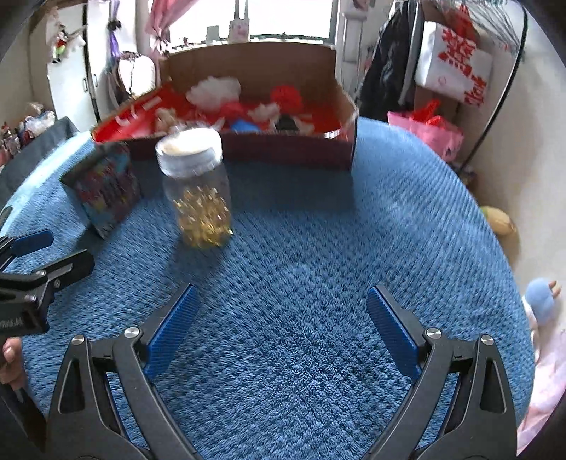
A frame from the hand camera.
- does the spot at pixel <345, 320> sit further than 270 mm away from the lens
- Nope
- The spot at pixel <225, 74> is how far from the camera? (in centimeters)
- 37.7 cm
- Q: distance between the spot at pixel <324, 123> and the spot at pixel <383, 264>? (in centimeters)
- 26.8 cm
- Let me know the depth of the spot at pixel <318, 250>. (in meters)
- 0.170 m
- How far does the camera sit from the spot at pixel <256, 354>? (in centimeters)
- 11.3 cm
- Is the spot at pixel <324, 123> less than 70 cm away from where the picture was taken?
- Yep
